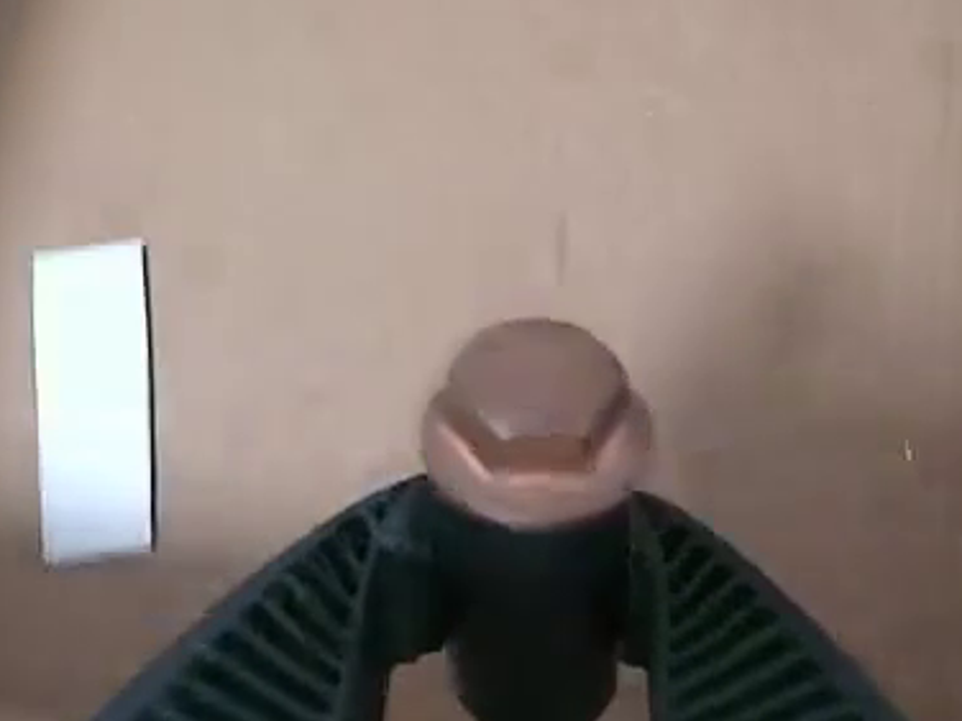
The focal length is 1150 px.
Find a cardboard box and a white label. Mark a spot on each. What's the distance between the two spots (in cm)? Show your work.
Cardboard box: at (756, 98), depth ~ 20.5 cm
White label: at (93, 400), depth ~ 19.2 cm
Offset across the image ~ 12.4 cm
Depth offset = 20.5 - 19.2 = 1.3 cm
Distance = sqrt(offset across the image**2 + depth offset**2) = sqrt(12.4**2 + 1.3**2) = 12.5 cm
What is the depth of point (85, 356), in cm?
19.4
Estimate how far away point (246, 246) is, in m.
0.200
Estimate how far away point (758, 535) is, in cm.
18.2
